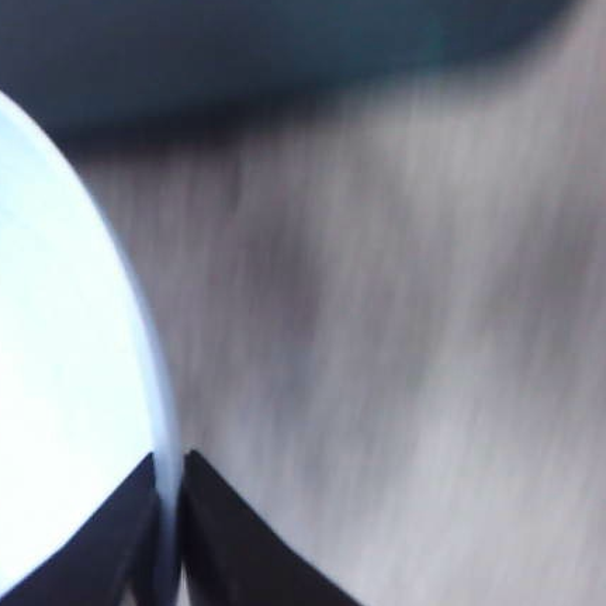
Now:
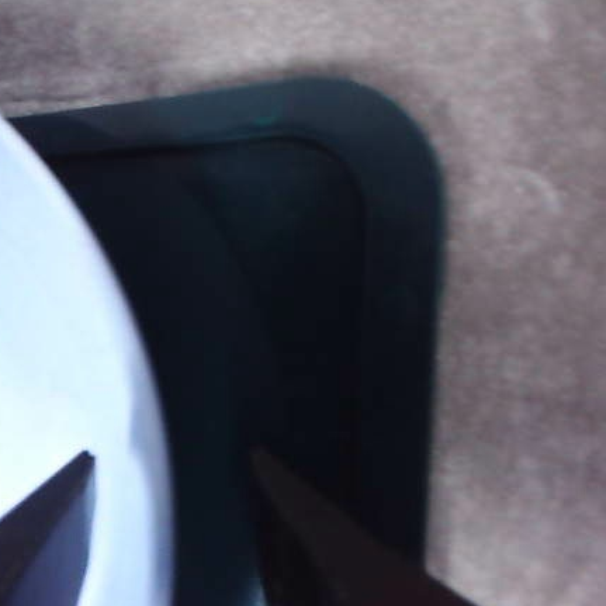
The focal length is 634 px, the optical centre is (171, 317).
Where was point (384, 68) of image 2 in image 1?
out of view
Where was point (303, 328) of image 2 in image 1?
out of view
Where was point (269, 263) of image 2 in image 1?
out of view
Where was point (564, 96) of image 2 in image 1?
out of view
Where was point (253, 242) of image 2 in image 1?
out of view
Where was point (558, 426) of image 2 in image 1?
out of view
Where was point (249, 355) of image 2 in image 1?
out of view
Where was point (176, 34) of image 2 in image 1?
out of view
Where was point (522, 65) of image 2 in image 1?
out of view
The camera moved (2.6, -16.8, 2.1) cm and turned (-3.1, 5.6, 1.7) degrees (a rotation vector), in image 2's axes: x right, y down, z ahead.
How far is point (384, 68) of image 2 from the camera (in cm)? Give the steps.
Same point in image 1: out of view, so can't triangulate
Estimated depth ≈ 11.3 cm
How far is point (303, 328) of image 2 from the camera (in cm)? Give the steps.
Same point in image 1: out of view, so can't triangulate
Estimated depth ≈ 11.9 cm
